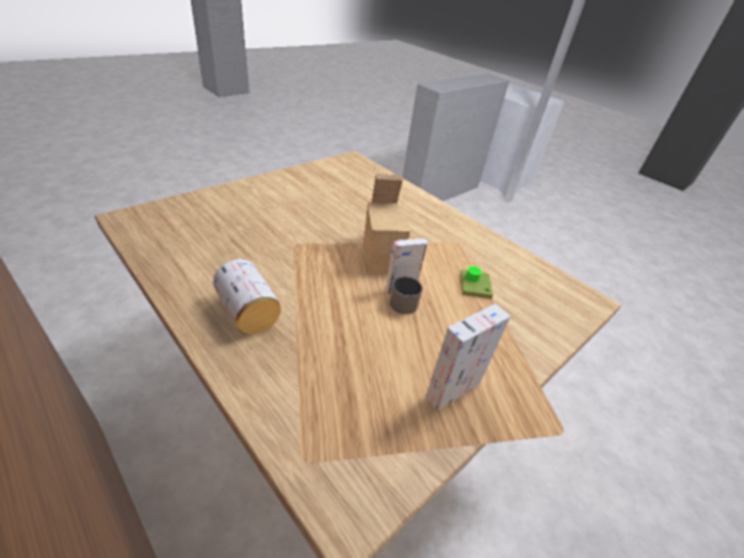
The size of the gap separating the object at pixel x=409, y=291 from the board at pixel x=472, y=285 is 3.7 inches.
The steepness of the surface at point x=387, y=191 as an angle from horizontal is 76 degrees.
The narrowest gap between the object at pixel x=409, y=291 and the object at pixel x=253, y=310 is 7.5 inches.
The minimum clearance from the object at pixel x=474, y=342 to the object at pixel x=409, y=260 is 7.6 inches.
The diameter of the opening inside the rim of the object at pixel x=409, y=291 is 2.0 inches.
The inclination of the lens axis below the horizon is 40 degrees.
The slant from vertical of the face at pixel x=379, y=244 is 0 degrees.
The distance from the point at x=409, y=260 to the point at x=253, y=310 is 10.7 inches.
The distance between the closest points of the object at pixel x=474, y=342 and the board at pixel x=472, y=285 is 7.1 inches.
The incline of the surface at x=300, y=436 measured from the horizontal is 1 degree.
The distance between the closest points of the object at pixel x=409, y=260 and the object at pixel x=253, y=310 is 7.8 inches.
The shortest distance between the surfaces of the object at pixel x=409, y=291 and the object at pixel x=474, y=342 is 5.6 inches.
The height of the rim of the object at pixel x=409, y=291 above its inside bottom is 1.6 inches.
